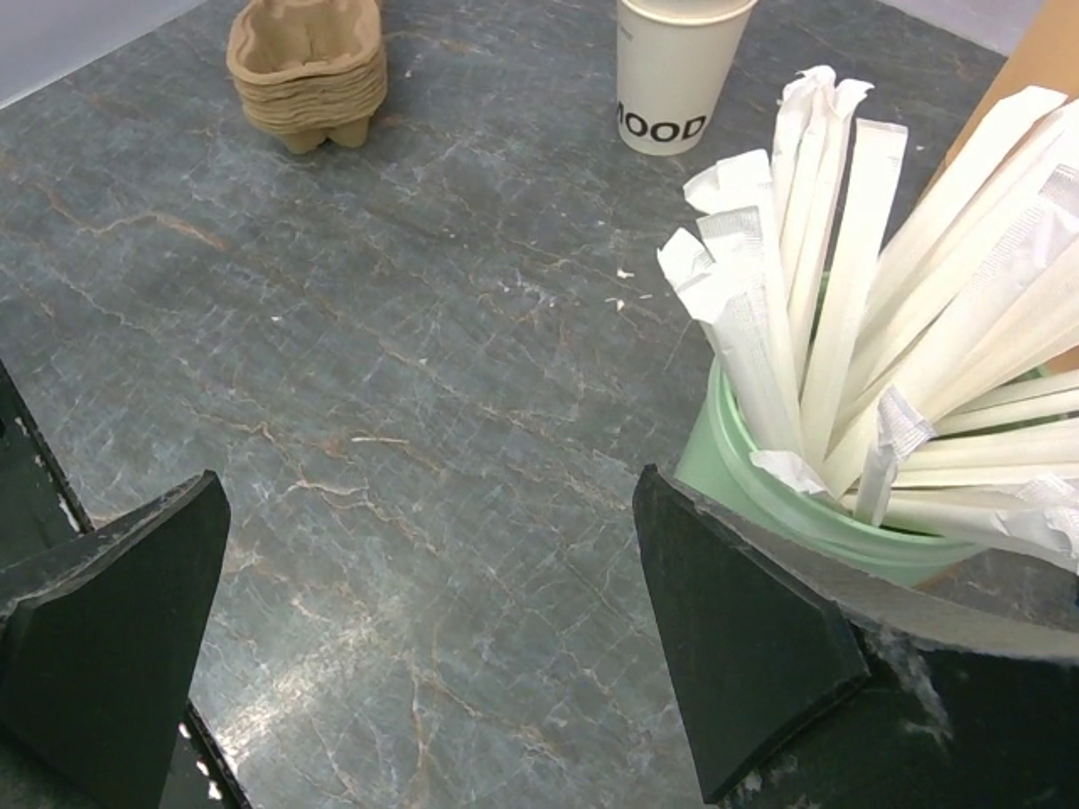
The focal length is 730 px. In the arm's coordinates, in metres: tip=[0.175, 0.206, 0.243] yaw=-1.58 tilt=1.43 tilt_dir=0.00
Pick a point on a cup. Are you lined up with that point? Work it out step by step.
Cup: pixel (680, 34)
Spot straight below the gripper: (485, 693)
Gap right in the picture ≈ 0.131 m
Gap up in the picture ≈ 0.341 m
Picture right, in the arm's axes = (cos(yaw), sin(yaw)) = (cos(-1.58), sin(-1.58)) = (-0.009, -1.000)
Picture up, in the arm's axes = (-sin(yaw), cos(yaw)) = (1.000, -0.009)
Move = gap right * picture right + gap up * picture up = 0.131 * (-0.009, -1.000) + 0.341 * (1.000, -0.009) = (0.340, -0.134) m
Target = tip + move = (0.175, 0.206) + (0.340, -0.134) = (0.515, 0.072) m
Distance to move = sqrt(0.340^2 + (-0.134)^2) = 0.365 m
Lined up (within 0.02 m)? 0.365 >= 0.02, so no
